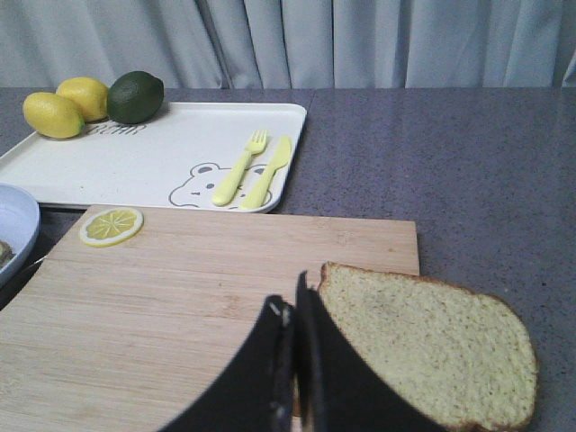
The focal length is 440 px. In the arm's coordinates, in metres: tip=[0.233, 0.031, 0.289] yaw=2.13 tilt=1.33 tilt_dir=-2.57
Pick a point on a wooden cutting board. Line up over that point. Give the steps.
Wooden cutting board: pixel (117, 335)
Spot straight below the gripper: below the picture
Gap right in the picture ≈ -0.142 m
Gap up in the picture ≈ 0.140 m
Picture right, in the arm's axes = (cos(yaw), sin(yaw)) = (cos(2.13), sin(2.13)) = (-0.531, 0.848)
Picture up, in the arm's axes = (-sin(yaw), cos(yaw)) = (-0.848, -0.531)
Move = gap right × picture right + gap up × picture up = -0.142 × (-0.531, 0.848) + 0.140 × (-0.848, -0.531) = (-0.043, -0.195) m
Target = tip + move = (0.233, 0.031) + (-0.043, -0.195) = (0.190, -0.164) m
Distance to move = √((-0.043)² + (-0.195)²) = 0.200 m
Lined up already (within 0.02 m)? 0.200 ≥ 0.02, so no
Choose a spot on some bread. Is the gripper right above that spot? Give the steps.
Bread: pixel (453, 350)
Spot straight below the gripper: below the picture
Gap right in the picture ≈ 0.089 m
Gap up in the picture ≈ 0.102 m
Picture right, in the arm's axes = (cos(yaw), sin(yaw)) = (cos(2.13), sin(2.13)) = (-0.531, 0.848)
Picture up, in the arm's axes = (-sin(yaw), cos(yaw)) = (-0.848, -0.531)
Move = gap right × picture right + gap up × picture up = 0.089 × (-0.531, 0.848) + 0.102 × (-0.848, -0.531) = (-0.134, 0.021) m
Target = tip + move = (0.233, 0.031) + (-0.134, 0.021) = (0.099, 0.052) m
Distance to move = √((-0.134)² + 0.021²) = 0.136 m
Lined up (within 0.02 m)? 0.136 ≥ 0.02, so no
